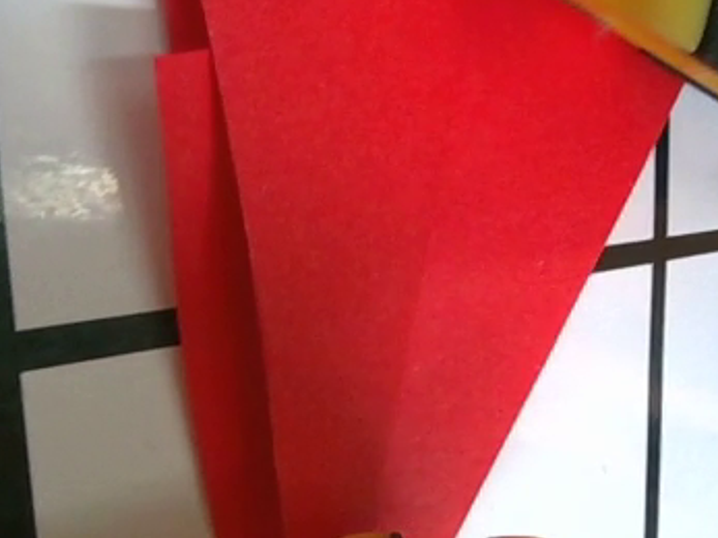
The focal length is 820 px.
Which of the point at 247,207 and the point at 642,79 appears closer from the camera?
the point at 247,207

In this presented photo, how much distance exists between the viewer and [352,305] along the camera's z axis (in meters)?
0.10

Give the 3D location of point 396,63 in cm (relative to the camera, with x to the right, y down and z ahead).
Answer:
(0.4, -2.4, 9.7)

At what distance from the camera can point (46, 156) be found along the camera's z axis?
3.08 inches

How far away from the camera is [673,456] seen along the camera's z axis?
5.56 inches

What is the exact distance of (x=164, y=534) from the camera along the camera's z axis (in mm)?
89

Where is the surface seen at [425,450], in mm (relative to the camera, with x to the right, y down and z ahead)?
(9, 24, 107)

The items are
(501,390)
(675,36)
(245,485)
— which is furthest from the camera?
(501,390)

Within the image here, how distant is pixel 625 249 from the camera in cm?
12.7

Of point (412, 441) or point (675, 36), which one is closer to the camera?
point (675, 36)

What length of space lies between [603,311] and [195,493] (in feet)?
0.23

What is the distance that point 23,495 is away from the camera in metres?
0.08

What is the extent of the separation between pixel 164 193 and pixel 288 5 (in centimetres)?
2.4

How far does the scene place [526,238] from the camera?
11.2cm

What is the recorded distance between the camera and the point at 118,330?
0.08 m

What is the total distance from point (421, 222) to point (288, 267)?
0.062 ft

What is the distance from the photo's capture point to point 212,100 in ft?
0.28

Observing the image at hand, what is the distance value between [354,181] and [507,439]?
4.7 cm

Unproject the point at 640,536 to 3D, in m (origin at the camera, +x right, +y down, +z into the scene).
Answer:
(0.049, 0.047, 0.138)

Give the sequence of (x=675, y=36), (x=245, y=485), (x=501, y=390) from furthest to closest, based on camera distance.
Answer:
1. (x=501, y=390)
2. (x=245, y=485)
3. (x=675, y=36)

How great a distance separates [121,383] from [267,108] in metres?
0.03

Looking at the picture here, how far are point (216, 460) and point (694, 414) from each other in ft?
0.30
